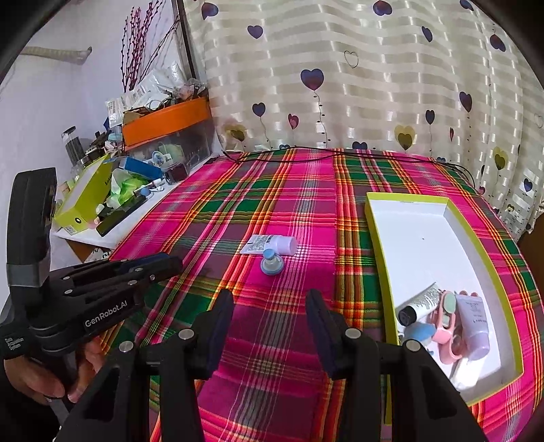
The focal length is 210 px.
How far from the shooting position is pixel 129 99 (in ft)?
1.563

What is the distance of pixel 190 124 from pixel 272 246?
49.3 cm

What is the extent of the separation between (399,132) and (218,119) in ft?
1.758

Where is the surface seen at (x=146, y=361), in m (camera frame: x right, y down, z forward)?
(-0.049, 0.049, 0.061)

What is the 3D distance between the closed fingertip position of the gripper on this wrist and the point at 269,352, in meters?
0.075

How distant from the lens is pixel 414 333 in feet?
0.426

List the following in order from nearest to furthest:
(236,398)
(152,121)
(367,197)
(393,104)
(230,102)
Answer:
(236,398) < (367,197) < (393,104) < (152,121) < (230,102)

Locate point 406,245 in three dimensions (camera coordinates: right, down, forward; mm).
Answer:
(174, 8, 225)

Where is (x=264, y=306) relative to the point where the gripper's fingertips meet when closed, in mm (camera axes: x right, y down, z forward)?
(-7, 32, 76)

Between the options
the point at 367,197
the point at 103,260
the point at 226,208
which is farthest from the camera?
the point at 226,208

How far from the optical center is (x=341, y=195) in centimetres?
34.0

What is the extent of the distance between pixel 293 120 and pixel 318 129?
82mm

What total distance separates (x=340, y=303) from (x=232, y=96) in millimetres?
587

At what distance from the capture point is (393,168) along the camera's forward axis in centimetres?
40.2

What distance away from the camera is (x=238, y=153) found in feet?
2.073

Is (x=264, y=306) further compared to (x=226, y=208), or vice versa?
(x=226, y=208)

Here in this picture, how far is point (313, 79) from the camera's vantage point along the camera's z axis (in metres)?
0.430

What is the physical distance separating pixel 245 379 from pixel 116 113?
0.782 metres

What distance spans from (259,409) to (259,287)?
0.424ft

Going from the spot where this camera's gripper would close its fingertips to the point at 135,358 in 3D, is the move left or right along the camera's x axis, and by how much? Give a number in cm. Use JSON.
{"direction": "left", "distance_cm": 5.2}

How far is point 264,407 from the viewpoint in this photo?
0.128 meters

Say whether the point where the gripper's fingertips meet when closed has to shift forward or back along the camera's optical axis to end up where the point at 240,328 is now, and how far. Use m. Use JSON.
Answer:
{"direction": "forward", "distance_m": 0.061}

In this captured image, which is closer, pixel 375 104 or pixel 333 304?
pixel 333 304

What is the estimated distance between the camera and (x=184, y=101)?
46.6 cm

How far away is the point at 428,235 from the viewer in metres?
0.229

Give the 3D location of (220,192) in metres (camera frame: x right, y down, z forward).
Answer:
(-0.105, -0.098, 0.423)

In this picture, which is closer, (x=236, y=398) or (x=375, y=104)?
(x=236, y=398)
